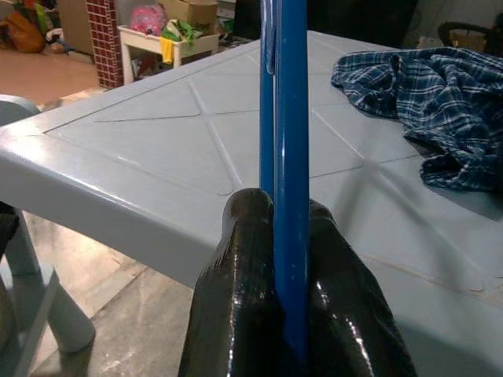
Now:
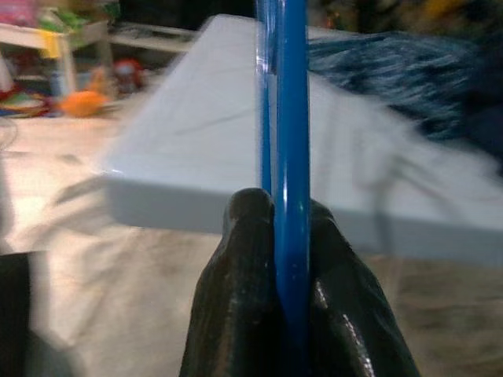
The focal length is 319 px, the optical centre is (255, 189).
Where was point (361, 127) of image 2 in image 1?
[349, 153]
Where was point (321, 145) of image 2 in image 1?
hidden
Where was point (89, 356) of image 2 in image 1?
[105, 330]
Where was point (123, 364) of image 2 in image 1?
[130, 348]
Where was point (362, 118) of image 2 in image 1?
[360, 144]
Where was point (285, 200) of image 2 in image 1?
moved
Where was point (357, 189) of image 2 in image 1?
hidden
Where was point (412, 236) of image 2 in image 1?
hidden
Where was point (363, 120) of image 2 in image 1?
[360, 146]
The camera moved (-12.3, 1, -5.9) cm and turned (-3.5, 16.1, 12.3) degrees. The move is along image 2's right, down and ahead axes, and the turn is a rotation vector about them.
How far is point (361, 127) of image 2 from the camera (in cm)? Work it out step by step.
Match in image 1: (349, 153)
Lens distortion: small
Corrected for the turn = (349, 153) rotated by (3.5, -16.1, -12.3) degrees = (246, 126)
Disparity in x = 246 - 361 = -115 px
Pixels from centre = 246 - 255 = -9 px
Depth = (focal length · move right - pixels from centre · move ahead) / disparity = (319 · (-12.3) - (-9) · (-5.9)) / (-115) = (-3923.7 - 53.1) / (-115) = -3976.8 / (-115) = 34.6 cm
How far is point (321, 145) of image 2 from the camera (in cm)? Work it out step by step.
Match in image 1: hidden, so can't triangulate
Depth ≈ 29.4 cm
